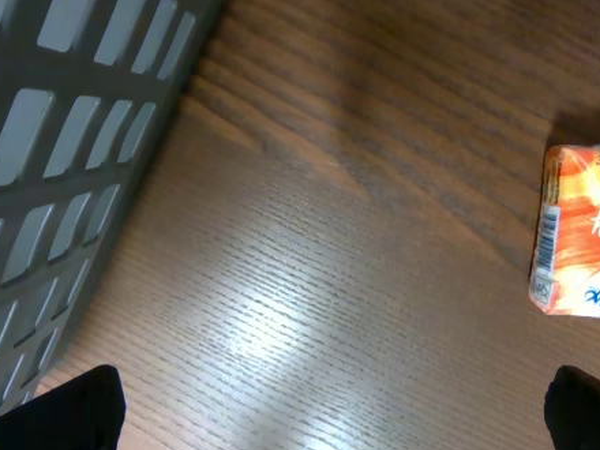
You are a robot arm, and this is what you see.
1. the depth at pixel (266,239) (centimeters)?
23
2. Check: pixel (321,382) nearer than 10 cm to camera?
Nope.
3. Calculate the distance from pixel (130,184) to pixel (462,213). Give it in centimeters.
16
